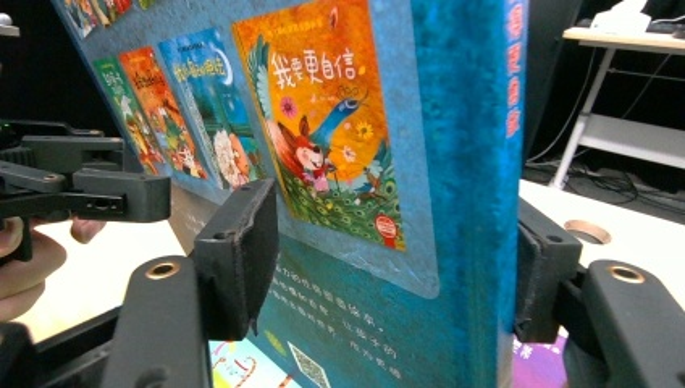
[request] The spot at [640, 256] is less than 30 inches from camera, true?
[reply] Yes.
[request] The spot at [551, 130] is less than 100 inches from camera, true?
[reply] Yes.
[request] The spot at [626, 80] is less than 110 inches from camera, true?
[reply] Yes.
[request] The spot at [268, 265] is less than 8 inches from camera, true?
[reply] Yes.
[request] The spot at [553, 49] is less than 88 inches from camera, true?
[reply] Yes.
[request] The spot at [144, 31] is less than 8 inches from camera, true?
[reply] Yes.
